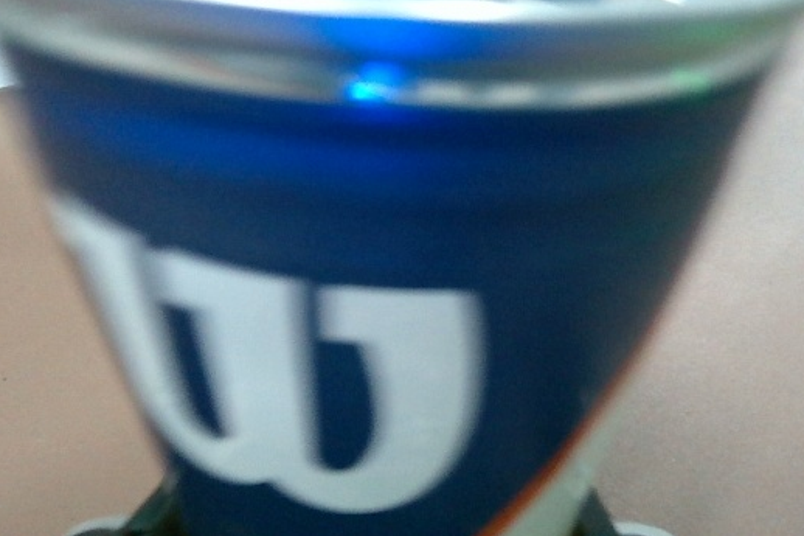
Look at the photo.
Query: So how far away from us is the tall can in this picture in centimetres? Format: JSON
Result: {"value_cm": 14}
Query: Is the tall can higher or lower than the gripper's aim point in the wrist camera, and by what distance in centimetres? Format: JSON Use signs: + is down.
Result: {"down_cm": -9}
